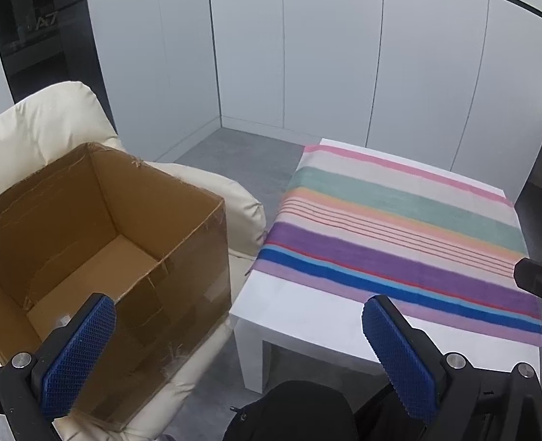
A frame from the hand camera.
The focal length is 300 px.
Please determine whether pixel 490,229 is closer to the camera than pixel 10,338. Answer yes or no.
no

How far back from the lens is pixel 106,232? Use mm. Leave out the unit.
514

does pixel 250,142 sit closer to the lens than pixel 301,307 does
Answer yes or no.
no

